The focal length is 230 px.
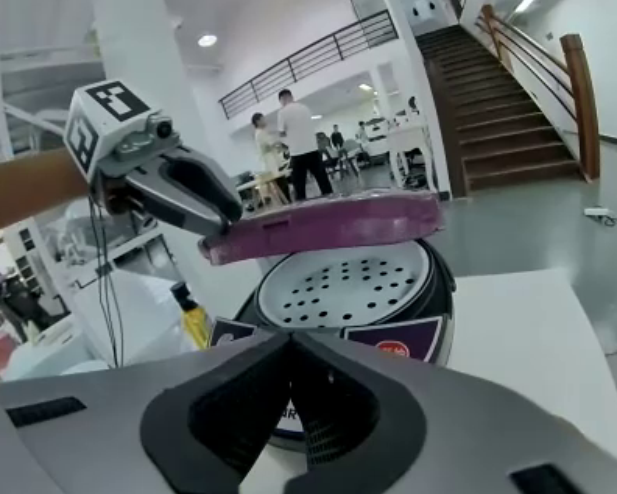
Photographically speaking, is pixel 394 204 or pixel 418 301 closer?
pixel 394 204

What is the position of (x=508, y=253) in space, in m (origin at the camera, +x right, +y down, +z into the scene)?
(1.187, 0.066, 1.179)

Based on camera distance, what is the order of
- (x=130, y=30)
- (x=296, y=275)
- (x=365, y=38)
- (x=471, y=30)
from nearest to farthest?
1. (x=296, y=275)
2. (x=130, y=30)
3. (x=471, y=30)
4. (x=365, y=38)

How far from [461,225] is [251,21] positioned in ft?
25.18

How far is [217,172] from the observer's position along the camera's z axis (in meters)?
0.23

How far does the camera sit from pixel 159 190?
17.5 centimetres

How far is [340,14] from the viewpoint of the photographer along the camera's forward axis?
4332 millimetres

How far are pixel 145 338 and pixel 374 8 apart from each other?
7.84m

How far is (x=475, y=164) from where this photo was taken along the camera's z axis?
6.845 feet

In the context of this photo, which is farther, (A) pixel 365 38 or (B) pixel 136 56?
(A) pixel 365 38

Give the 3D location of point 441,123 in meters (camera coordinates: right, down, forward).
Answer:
(1.214, -1.069, 1.791)

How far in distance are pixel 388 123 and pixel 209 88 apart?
5501mm

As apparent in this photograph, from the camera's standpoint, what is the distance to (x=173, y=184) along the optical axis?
0.612ft

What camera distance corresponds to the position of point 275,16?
15.465 ft

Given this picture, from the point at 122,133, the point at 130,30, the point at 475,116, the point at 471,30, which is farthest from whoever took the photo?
the point at 471,30

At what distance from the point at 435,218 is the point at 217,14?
26.170 feet

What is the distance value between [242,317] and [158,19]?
1147 mm

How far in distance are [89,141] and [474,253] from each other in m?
1.71

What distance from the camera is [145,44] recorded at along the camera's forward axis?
0.57 m

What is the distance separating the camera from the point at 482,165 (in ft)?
6.76

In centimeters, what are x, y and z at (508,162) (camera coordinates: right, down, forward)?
(205.8, -79.2, 190.7)

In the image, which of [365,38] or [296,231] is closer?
[296,231]

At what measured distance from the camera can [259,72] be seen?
5718mm
